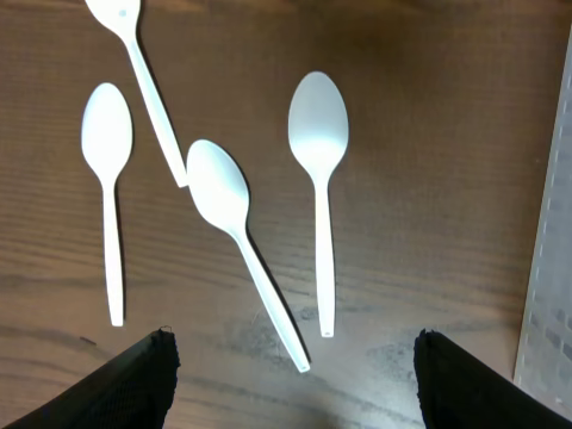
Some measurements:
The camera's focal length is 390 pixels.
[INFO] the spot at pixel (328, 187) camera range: 24.7 cm
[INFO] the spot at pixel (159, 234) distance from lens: 26.8 cm
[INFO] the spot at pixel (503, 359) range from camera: 24.2 cm
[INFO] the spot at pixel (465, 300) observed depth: 24.1 cm
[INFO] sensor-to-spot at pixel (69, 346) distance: 29.0 cm
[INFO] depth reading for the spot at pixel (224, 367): 27.2 cm
